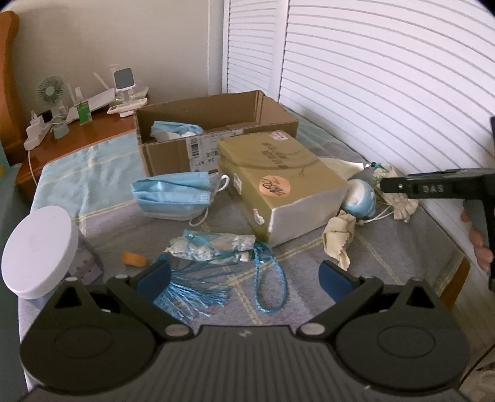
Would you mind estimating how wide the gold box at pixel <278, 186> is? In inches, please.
approximately 4.0 in
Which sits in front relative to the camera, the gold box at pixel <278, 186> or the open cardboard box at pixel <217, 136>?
the gold box
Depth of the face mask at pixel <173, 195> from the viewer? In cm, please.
approximately 22.0 cm
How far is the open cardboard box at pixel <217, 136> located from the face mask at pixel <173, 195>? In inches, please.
approximately 3.9 in
